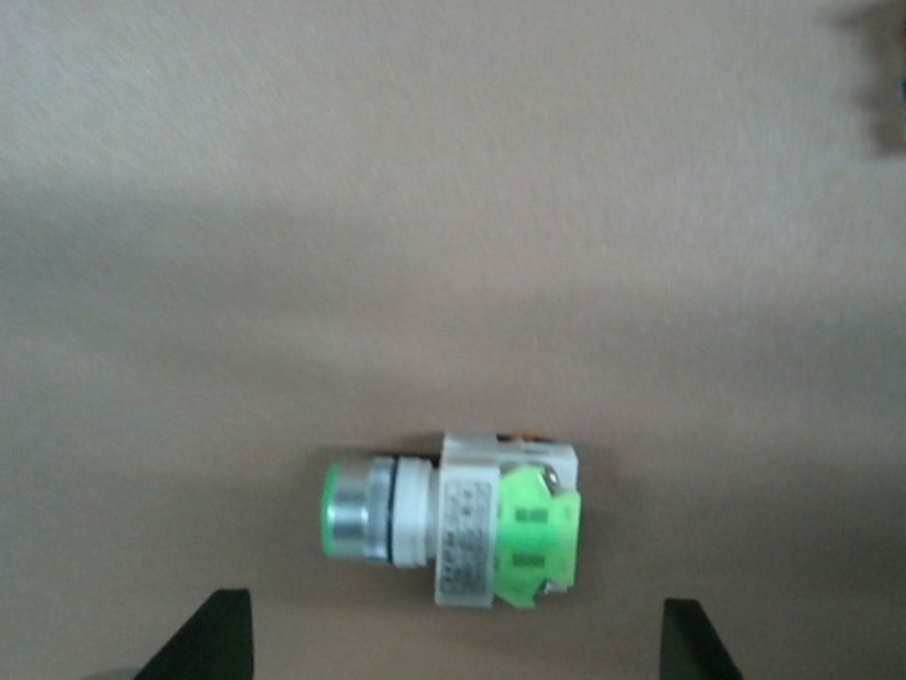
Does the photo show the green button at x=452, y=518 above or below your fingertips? Above
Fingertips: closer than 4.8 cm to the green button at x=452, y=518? Yes
